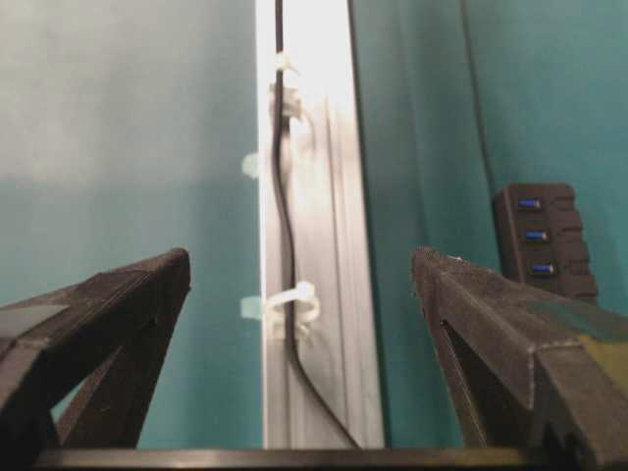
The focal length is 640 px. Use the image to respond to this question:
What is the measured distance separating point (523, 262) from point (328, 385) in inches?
5.40

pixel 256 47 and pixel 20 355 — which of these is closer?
pixel 20 355

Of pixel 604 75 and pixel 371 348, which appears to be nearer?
pixel 371 348

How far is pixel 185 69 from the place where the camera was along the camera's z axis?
43.0 centimetres

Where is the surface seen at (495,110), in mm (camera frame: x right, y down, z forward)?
(127, -93, 438)

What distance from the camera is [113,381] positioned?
123 millimetres

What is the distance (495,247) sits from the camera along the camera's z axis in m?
0.395

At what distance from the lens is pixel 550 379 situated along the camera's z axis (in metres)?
0.080

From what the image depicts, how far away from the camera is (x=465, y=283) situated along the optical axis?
120 mm

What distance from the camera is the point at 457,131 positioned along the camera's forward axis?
425 mm

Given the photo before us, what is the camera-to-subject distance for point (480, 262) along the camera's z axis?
391 millimetres

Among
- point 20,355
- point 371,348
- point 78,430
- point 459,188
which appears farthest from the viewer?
point 459,188

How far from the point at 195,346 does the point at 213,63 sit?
19.6cm

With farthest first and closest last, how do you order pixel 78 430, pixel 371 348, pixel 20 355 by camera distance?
pixel 371 348 > pixel 78 430 > pixel 20 355

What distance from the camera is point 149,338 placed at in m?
0.134

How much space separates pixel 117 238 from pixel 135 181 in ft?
0.131

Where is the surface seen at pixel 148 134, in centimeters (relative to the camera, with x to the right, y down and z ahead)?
(-10.3, -7.1, 40.9)

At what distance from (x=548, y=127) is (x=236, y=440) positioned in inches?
11.45

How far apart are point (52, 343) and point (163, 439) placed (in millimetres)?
270

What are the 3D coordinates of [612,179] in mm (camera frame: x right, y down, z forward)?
(203, -44, 427)

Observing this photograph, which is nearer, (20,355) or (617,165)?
(20,355)

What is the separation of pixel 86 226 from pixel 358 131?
17.7 centimetres

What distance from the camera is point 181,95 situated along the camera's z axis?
42.2cm
